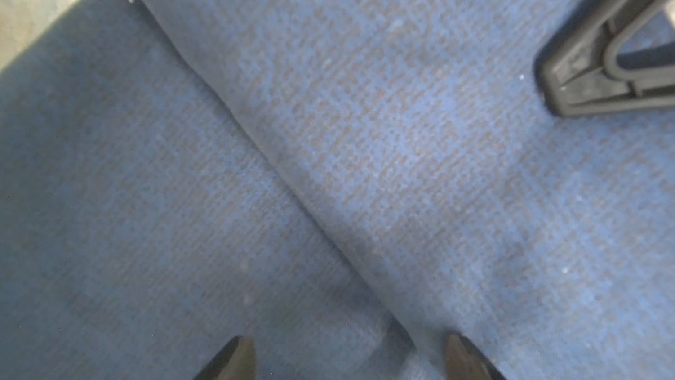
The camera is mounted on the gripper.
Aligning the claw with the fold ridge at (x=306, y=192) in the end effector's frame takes 1.5 centimetres to the left and 4.0 centimetres up.
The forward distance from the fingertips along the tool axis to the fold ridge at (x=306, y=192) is 1.7 centimetres.
